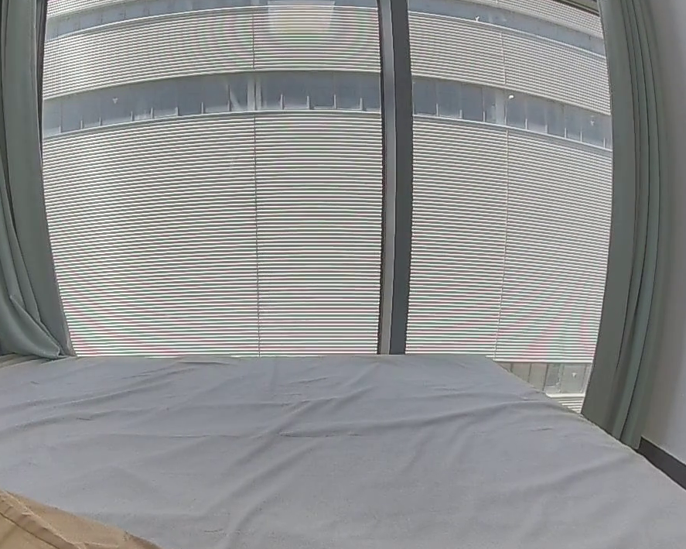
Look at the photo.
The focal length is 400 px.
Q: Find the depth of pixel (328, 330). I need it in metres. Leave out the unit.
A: 1.601
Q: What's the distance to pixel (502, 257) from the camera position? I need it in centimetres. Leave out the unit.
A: 157.7
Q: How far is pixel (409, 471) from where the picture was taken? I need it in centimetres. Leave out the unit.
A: 63.6
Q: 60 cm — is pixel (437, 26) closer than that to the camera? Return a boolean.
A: false
